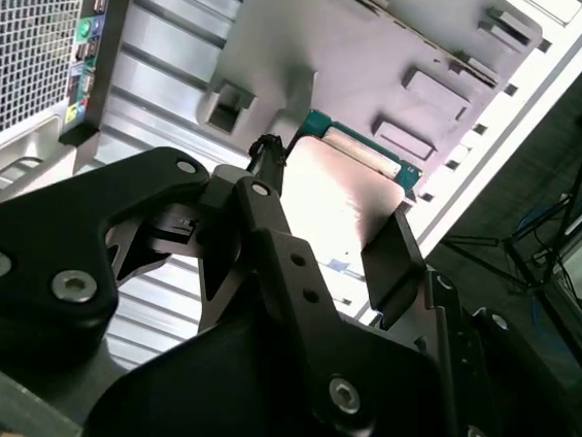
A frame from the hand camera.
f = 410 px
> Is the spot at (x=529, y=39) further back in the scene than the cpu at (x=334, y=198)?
Yes.
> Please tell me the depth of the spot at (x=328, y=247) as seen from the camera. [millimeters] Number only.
157
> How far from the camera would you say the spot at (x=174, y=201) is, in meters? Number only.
0.102
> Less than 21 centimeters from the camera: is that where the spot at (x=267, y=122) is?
No.
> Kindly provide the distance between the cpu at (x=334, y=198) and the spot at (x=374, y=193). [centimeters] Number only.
1.4
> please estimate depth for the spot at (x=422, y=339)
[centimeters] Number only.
9.8
